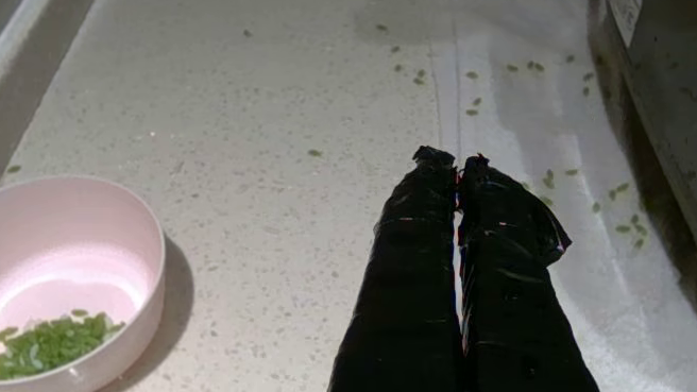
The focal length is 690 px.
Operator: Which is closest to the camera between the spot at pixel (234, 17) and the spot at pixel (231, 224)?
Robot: spot at pixel (231, 224)
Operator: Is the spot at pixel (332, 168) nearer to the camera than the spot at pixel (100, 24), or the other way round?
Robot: spot at pixel (332, 168)
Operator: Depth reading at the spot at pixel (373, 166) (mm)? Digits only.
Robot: 428
